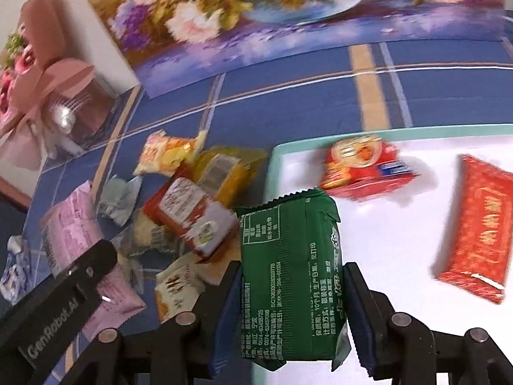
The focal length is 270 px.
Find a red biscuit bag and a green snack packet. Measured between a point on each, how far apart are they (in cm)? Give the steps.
Red biscuit bag: at (364, 167), depth ~ 18.3 cm
Green snack packet: at (293, 316), depth ~ 9.5 cm
Gap across the image ~ 8.3 cm
Depth gap = 18.3 - 9.5 = 8.8 cm
Total distance = sqrt(gap across the image**2 + depth gap**2) = sqrt(8.3**2 + 8.8**2) = 12.1 cm
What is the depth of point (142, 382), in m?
0.209
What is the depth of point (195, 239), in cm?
18.9
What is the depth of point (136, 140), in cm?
38.2
